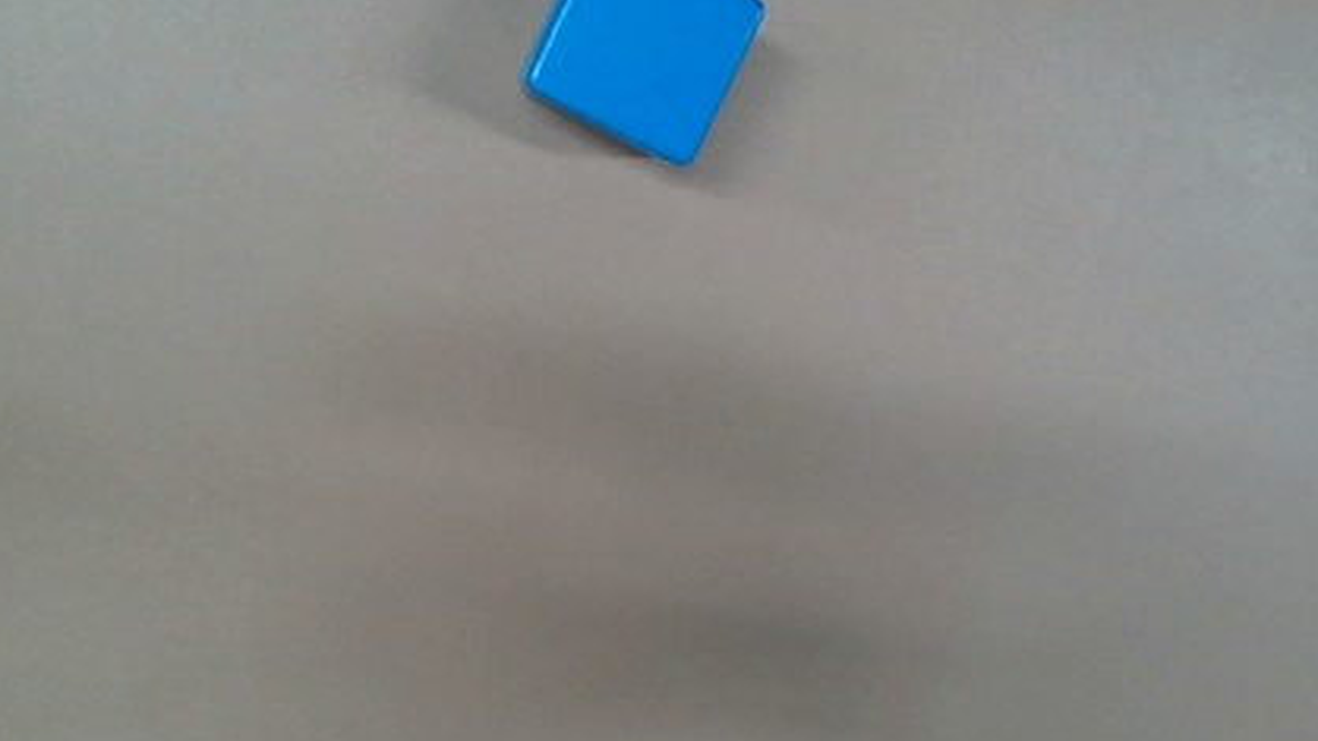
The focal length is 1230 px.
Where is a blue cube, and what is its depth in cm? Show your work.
Location: (647, 42)
Edges: (560, 0), (732, 86)
Apparent size = sqrt((732 - 560)^2 + (86 - 0)^2) = 192 px
Actual size ≈ 5.0 cm
Depth = focal length * actual size / apparent size = 1230 * 5.0 / 192 = 32.0 cm
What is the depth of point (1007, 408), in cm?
41.8
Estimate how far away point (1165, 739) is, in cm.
46.3
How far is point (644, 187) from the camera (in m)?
0.379
